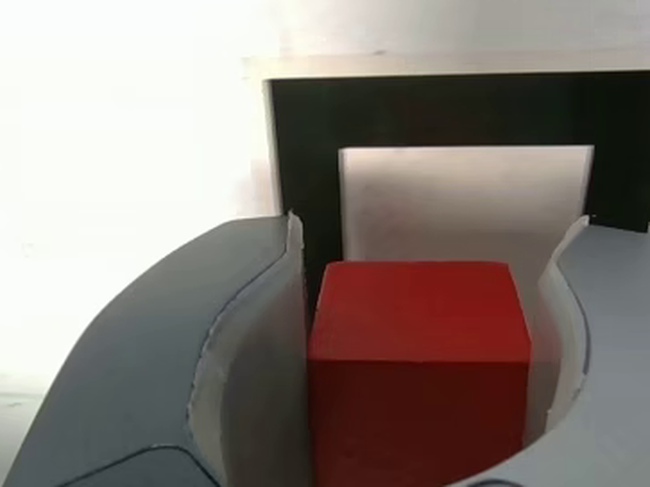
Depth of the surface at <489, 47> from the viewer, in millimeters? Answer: 164 mm
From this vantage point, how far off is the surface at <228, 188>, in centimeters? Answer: 19.0 cm
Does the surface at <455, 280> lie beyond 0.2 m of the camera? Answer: nope
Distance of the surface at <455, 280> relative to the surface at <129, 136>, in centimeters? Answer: 9.5 cm
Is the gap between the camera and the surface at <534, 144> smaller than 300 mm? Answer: yep
